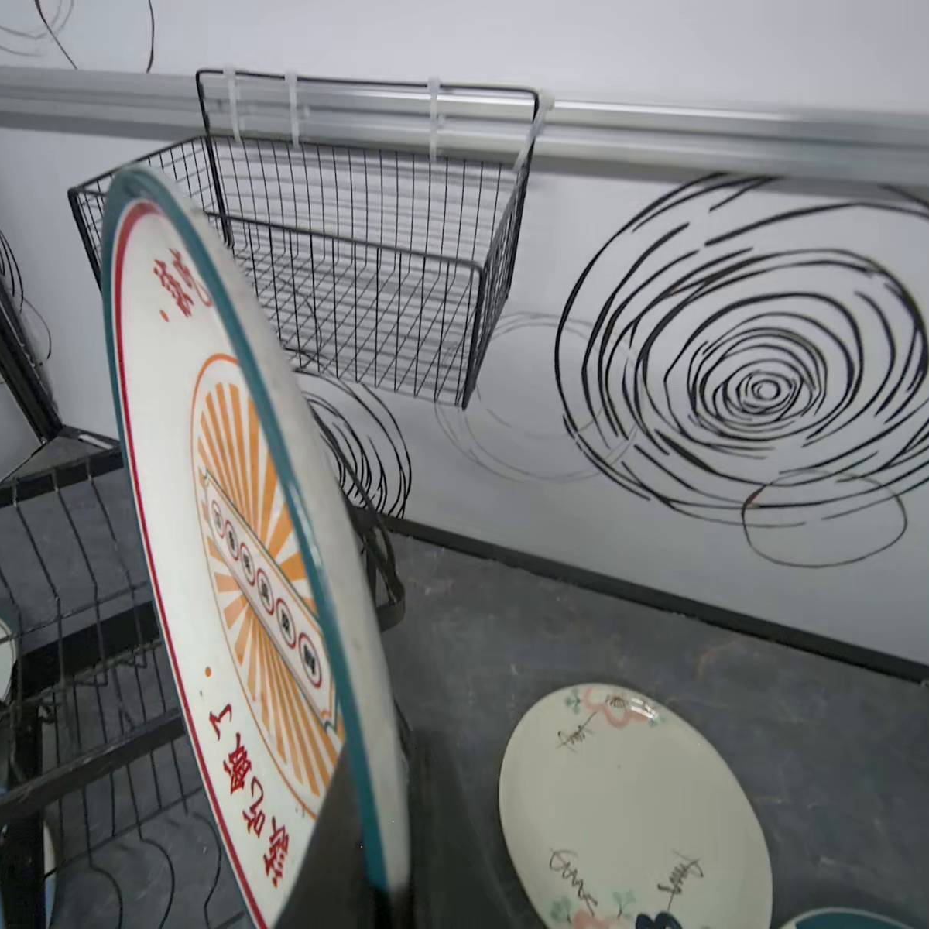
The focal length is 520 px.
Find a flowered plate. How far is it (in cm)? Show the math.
Location: (631, 827)
Edges: (499, 806), (750, 806)
Size in the image = 750 - 499 = 251 px
Real size: about 19.8 cm
Depth = focal length * real size / size in the image = 520 * 19.8 / 251 = 41.0 cm
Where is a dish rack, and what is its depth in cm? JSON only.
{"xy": [306, 195], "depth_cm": 44.2}
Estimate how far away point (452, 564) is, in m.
0.601
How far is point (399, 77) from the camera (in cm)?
38.1
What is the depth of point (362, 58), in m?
0.383
